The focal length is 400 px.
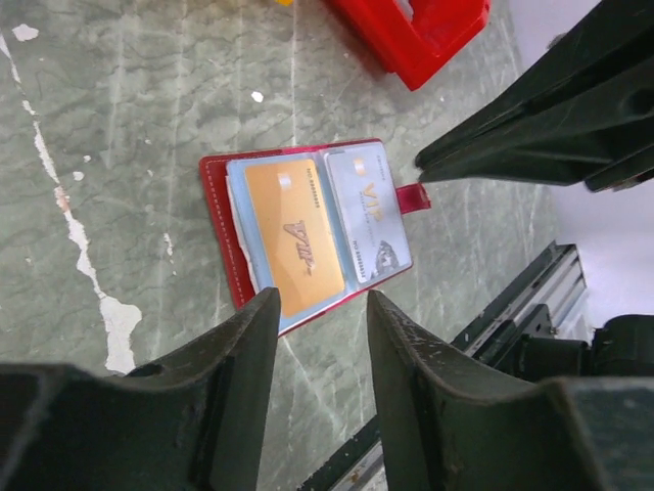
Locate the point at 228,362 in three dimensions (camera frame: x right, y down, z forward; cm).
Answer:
(-2.2, 2.6, 8.9)

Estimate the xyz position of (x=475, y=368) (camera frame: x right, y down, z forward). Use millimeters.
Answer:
(29, 24, 78)

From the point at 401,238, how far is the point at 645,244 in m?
0.483

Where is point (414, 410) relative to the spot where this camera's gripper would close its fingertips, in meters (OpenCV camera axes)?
(0.017, 0.015, -0.065)

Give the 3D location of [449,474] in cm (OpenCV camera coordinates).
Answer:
(2.0, 3.7, 6.5)

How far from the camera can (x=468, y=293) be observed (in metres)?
0.384

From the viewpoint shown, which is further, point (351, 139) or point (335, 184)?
point (351, 139)

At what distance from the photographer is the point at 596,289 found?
0.634m

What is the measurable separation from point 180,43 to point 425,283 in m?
0.246

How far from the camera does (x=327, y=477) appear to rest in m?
0.250

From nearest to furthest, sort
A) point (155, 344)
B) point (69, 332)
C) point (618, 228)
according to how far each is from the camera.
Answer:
1. point (69, 332)
2. point (155, 344)
3. point (618, 228)

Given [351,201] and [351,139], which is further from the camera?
[351,139]

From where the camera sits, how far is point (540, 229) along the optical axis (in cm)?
53.2

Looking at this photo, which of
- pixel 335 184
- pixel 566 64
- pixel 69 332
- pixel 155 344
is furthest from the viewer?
pixel 335 184

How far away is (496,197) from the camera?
45.0cm

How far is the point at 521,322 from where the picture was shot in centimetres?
45.2

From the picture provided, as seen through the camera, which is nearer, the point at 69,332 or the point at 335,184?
the point at 69,332

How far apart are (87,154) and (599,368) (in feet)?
1.368

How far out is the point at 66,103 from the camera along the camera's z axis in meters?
0.169

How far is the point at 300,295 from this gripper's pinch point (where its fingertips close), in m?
0.083

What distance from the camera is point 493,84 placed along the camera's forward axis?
0.480 m

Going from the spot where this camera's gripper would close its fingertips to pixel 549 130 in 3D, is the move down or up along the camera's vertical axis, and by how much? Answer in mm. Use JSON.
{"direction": "up", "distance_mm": 61}

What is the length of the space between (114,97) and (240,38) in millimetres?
88

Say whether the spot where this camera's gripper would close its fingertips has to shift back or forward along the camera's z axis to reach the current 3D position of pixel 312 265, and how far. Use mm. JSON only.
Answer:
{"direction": "forward", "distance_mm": 90}

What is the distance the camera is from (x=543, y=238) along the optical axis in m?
0.537

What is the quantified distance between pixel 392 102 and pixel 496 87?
22.8 cm

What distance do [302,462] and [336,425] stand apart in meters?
0.032
